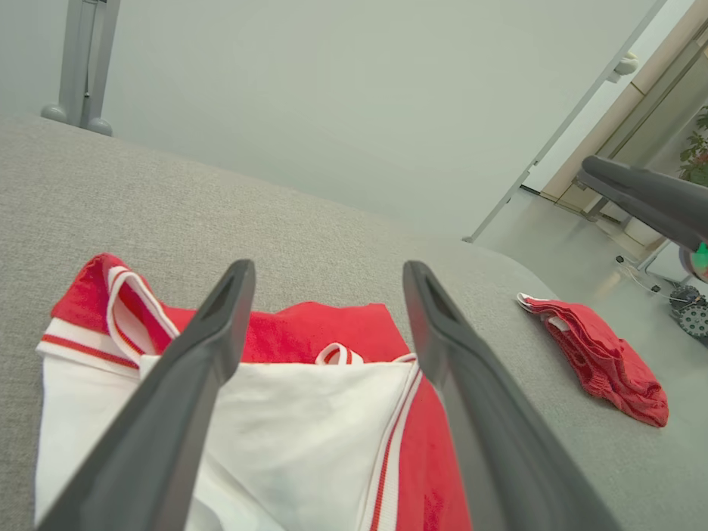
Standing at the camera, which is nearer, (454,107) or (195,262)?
(195,262)

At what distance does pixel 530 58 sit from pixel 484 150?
195mm

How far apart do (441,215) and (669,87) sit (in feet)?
11.85

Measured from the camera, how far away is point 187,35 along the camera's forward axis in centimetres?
53.6

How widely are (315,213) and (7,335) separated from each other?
29.8cm

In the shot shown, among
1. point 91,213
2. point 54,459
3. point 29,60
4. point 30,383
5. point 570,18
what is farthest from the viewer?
point 570,18

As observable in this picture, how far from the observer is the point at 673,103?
328.5 cm

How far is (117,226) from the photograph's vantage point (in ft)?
0.79

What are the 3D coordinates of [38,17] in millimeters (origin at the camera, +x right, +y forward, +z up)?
(-446, 447, 354)

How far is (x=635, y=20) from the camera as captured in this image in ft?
2.43

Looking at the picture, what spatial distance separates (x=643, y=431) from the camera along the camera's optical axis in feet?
1.34

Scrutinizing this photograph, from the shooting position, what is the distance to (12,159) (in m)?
0.24

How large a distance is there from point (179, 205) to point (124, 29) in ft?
1.38

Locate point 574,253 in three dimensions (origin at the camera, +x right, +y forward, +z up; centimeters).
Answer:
(141.2, 248.1, 8.4)

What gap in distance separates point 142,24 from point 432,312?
65.9 cm

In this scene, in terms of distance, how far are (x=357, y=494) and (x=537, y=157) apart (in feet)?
3.09

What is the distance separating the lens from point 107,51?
1.667ft

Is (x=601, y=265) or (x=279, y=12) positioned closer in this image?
(x=279, y=12)

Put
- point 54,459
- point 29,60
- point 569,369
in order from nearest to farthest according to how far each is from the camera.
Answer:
point 54,459 < point 569,369 < point 29,60

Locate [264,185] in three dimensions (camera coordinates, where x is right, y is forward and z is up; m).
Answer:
(-0.104, 0.419, 0.094)

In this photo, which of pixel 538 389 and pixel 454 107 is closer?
pixel 538 389

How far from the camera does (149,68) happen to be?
1.789 ft

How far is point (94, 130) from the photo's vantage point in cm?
56.9
